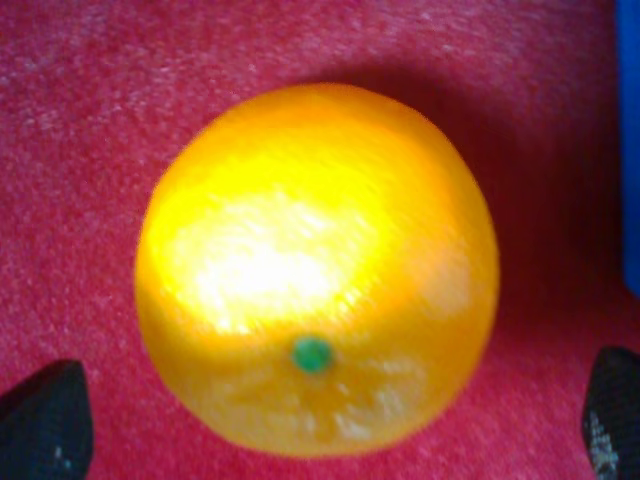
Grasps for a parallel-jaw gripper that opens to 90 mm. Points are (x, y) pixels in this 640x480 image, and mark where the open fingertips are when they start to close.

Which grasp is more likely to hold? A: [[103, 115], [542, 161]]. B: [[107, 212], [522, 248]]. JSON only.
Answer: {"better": "B", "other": "slips"}

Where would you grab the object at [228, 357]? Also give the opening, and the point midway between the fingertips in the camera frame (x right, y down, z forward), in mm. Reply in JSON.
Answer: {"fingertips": [[98, 252], [532, 249]], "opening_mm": 90, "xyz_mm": [-2, 2, 126]}

